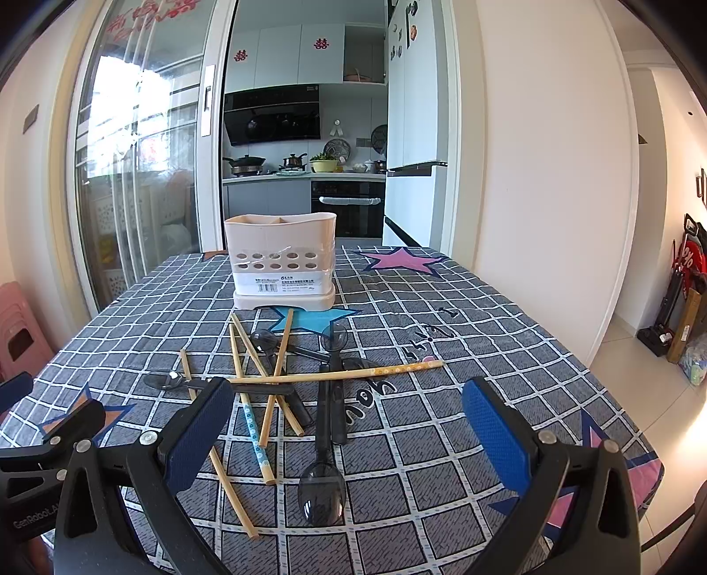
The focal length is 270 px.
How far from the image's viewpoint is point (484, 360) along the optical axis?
27.9 cm

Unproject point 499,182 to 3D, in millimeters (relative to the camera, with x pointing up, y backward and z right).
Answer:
(273, -507, 350)

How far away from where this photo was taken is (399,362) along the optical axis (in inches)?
11.09

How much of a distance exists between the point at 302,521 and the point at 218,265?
57.5cm

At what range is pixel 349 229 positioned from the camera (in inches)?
81.43

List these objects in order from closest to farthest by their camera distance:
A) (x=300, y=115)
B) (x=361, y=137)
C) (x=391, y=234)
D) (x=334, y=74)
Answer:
(x=391, y=234), (x=334, y=74), (x=300, y=115), (x=361, y=137)

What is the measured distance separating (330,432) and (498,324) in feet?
0.936

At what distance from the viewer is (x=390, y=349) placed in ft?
0.987

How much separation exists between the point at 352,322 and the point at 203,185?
56.7 cm

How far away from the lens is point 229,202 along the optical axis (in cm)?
190.4

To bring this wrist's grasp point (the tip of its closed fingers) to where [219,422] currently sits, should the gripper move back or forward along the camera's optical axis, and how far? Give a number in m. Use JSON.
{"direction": "back", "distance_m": 0.042}

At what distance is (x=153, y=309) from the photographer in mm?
376

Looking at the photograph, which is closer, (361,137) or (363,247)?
(363,247)

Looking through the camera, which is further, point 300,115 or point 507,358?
point 300,115

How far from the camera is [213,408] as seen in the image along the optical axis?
0.084 m

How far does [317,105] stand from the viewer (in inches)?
72.47

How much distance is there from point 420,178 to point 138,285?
0.881m

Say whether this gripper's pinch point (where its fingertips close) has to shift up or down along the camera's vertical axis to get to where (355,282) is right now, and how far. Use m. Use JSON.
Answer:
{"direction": "up", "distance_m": 0.072}

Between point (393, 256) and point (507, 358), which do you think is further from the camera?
point (393, 256)

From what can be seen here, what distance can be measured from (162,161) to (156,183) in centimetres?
7.5

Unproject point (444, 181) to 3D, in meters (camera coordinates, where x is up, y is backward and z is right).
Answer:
(0.348, -0.692, 0.284)

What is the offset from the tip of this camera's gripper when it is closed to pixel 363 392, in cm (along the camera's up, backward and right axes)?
(-4.6, -11.2, 1.5)

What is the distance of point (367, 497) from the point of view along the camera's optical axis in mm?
145

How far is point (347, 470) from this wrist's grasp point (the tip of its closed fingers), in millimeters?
89

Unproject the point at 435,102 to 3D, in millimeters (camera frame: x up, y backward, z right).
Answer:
(577, -597, 260)

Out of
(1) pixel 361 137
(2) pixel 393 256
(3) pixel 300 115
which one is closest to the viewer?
(2) pixel 393 256

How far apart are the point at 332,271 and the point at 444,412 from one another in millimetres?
242
